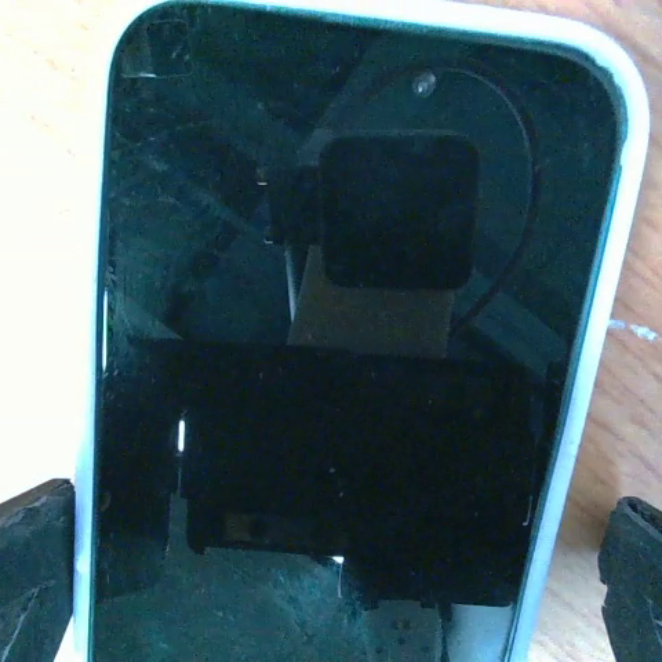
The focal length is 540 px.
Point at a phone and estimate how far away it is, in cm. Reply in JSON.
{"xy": [370, 206], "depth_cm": 8.0}
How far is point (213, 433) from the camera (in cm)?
8.7
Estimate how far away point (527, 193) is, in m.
0.078
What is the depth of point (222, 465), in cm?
8.7
